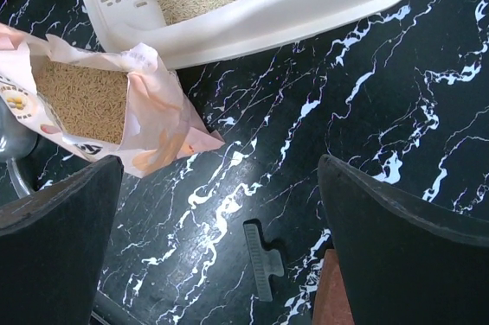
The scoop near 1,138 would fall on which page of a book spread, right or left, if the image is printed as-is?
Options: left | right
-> left
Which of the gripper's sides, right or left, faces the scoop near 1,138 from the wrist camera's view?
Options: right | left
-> left
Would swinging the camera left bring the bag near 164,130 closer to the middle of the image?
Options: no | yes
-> yes
